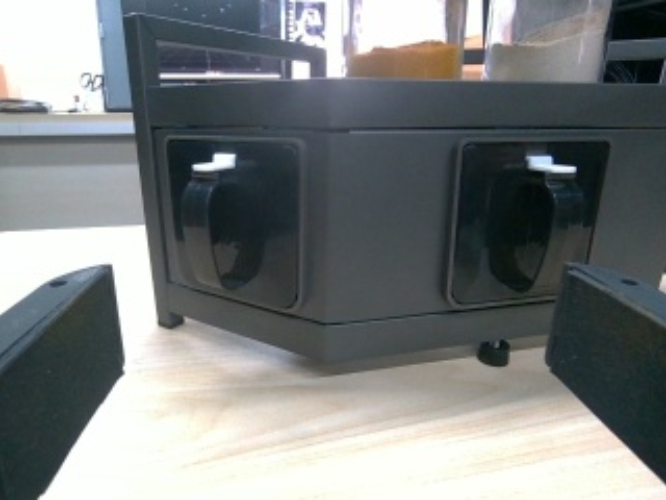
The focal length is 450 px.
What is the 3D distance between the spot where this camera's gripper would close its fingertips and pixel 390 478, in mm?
74

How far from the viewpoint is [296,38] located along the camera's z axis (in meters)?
1.801

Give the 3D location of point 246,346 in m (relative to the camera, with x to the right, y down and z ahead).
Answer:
(-0.043, 0.047, 0.219)

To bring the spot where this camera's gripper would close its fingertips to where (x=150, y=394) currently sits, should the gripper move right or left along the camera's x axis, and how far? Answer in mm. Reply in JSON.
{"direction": "left", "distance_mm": 73}

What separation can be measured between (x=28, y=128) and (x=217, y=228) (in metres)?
1.490

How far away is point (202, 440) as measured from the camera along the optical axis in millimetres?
155

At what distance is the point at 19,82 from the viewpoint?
280.3 centimetres

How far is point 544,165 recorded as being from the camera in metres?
0.186

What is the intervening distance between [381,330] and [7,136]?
155.4 cm

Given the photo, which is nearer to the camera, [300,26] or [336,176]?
[336,176]

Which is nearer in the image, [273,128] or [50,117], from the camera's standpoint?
[273,128]

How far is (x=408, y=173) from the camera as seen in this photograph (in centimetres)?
17.7

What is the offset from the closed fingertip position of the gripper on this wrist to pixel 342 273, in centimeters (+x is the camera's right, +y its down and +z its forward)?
(0.5, 0.2, 6.3)

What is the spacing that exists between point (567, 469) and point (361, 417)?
0.225 ft

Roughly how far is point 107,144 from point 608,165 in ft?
4.948

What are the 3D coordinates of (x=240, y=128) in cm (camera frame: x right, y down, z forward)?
(-3.7, -4.9, 17.9)

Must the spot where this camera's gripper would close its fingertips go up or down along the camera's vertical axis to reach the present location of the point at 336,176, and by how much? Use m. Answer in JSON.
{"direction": "up", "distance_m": 0.035}

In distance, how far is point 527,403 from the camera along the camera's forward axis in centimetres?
18.9

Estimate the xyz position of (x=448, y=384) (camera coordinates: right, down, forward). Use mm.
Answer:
(49, 57, 199)

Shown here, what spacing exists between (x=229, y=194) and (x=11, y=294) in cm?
19.5

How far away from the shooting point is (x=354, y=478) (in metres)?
0.144

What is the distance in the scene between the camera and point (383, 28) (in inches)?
9.75

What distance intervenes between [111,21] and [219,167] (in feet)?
8.789

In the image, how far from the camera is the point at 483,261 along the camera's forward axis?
0.199 metres

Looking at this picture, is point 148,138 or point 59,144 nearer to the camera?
point 148,138
